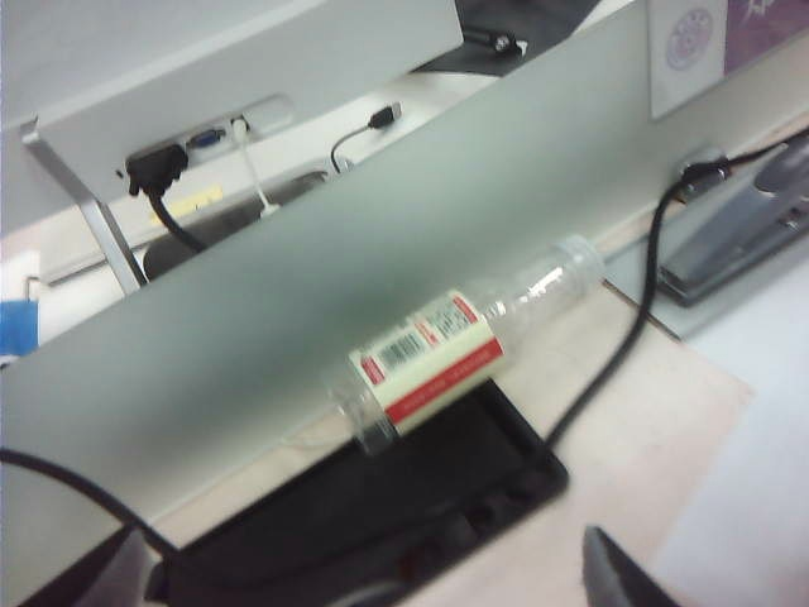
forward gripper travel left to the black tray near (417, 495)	7.2 inches.
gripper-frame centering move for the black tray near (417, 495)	Right 0.4 inches, down 7.5 inches.
